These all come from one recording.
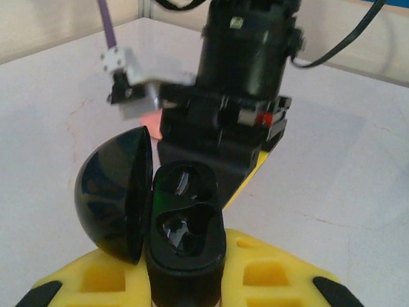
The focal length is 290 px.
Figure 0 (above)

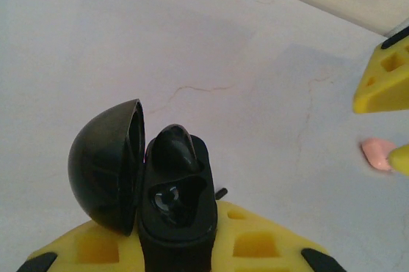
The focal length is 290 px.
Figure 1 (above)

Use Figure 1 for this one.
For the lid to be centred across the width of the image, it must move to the right.
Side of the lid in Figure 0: left.
